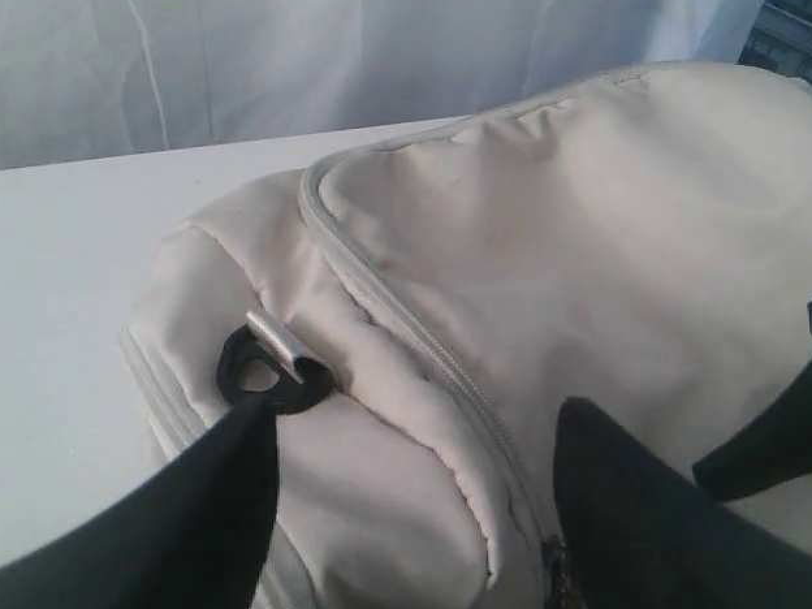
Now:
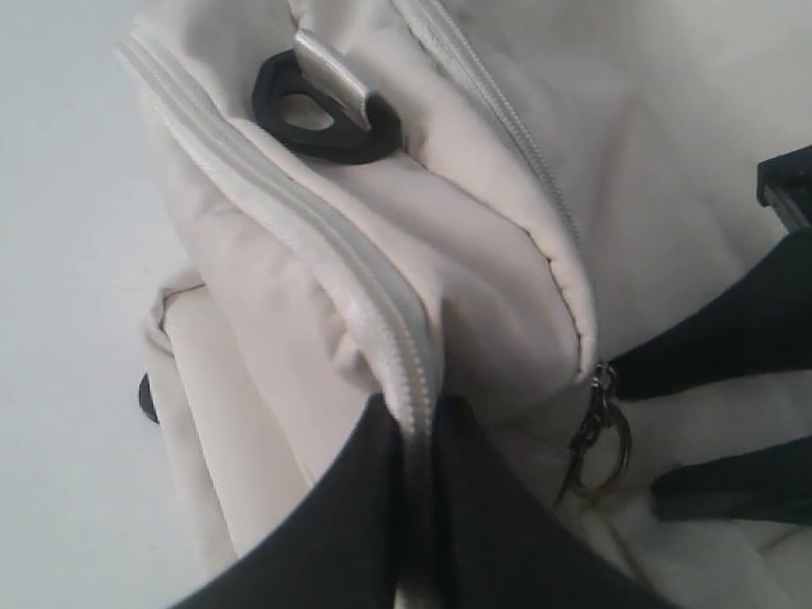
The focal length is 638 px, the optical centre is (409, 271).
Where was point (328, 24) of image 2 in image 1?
[281, 292]
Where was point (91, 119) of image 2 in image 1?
[101, 346]
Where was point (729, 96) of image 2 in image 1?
[635, 264]
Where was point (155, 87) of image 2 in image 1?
[144, 386]
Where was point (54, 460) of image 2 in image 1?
out of view
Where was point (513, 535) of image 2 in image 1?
on the gripper
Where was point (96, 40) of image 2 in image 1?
[103, 271]
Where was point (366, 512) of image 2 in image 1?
on the gripper
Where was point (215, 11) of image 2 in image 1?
[188, 308]
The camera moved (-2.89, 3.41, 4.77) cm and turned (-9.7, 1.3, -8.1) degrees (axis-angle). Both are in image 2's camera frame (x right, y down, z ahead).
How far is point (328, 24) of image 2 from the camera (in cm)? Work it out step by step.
Same point in image 1: (281, 292)
Lens distortion: small
Without the rotation = (281, 292) rotated by (9.7, -1.3, 8.1) degrees = (270, 164)
Shift in y = 164 - 24 = 140 px
Pixels from centre = 164 - 271 = -107 px
Depth = (focal length · move down - pixels from centre · move ahead) / shift = (638 · 3.41 - (-107) · 4.77) / 140 = (2175.58 - (-510.39)) / 140 = 2685.97 / 140 = 19.2 cm
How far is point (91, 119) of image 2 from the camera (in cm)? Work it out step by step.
Same point in image 1: (101, 346)
Lens distortion: small
Without the rotation = (101, 346) rotated by (9.7, -1.3, 8.1) degrees = (83, 193)
Shift in y = 193 - 119 = 74 px
Pixels from centre = 193 - 271 = -78 px
Depth = (focal length · move down - pixels from centre · move ahead) / shift = (638 · 3.41 - (-78) · 4.77) / 74 = (2175.58 - (-372.06)) / 74 = 2547.64 / 74 = 34.4 cm
